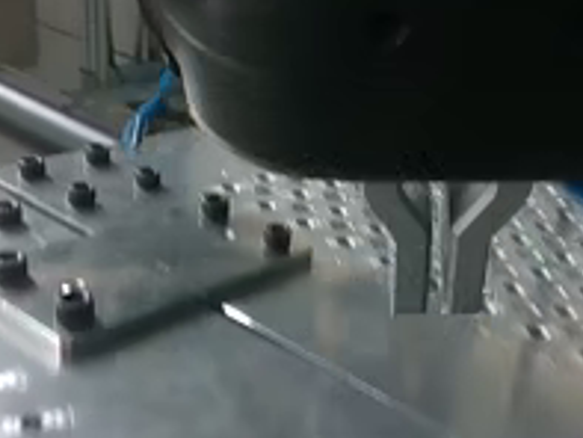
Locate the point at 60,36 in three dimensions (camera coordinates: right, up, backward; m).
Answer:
(-0.669, 0.530, -2.723)

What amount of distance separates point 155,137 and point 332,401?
0.672 ft

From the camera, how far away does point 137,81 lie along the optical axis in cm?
220.1

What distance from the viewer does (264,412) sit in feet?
0.743

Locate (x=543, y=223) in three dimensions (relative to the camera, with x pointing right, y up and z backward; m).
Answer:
(0.103, -0.002, -0.362)

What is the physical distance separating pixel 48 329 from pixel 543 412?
13.4cm

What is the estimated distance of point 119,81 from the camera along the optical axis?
7.110 feet

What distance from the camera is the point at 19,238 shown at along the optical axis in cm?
30.3

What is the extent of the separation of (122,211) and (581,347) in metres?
0.167

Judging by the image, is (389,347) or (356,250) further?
(356,250)

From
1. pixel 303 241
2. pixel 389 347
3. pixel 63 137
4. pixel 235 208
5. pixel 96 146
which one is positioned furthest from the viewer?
pixel 63 137

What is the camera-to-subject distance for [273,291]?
0.286 m

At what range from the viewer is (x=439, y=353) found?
10.28 inches

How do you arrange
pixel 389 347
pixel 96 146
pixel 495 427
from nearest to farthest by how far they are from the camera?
pixel 495 427 → pixel 389 347 → pixel 96 146

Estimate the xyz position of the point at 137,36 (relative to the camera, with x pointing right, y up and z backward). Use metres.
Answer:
(-0.372, 0.443, -2.255)

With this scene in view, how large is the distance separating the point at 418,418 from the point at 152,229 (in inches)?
4.86

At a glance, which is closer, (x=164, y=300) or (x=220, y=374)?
(x=220, y=374)

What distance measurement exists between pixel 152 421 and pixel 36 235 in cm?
10.9

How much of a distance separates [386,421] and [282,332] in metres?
0.048

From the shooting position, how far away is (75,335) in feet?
0.795

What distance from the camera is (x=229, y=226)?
12.54 inches

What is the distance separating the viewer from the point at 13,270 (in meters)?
0.267
